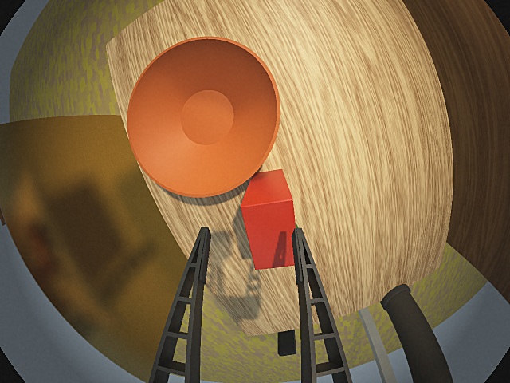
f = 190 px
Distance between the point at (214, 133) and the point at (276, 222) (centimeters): 17.0
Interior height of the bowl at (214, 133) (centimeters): 5.4
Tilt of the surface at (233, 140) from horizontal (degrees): 38
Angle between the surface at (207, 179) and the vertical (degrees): 46
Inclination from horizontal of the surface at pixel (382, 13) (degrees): 0
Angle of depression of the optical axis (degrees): 72
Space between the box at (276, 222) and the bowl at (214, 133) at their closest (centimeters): 0.5
